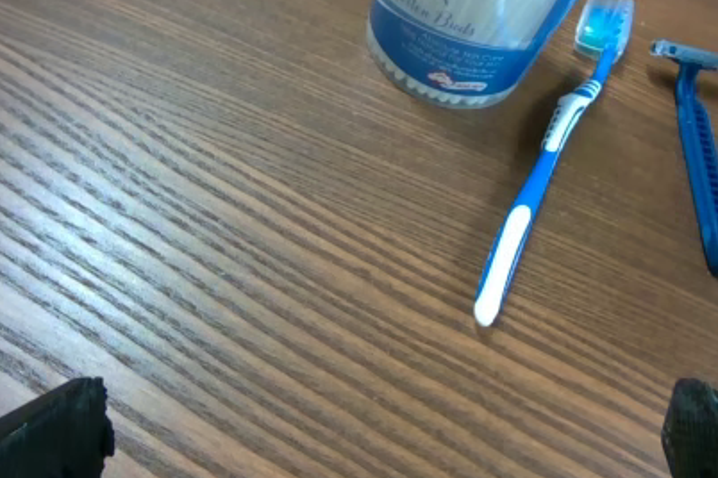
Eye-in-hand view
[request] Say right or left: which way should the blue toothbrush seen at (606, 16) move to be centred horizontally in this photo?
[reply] left
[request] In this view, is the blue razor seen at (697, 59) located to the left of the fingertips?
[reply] no
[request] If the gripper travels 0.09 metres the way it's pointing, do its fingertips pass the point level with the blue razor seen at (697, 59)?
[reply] no
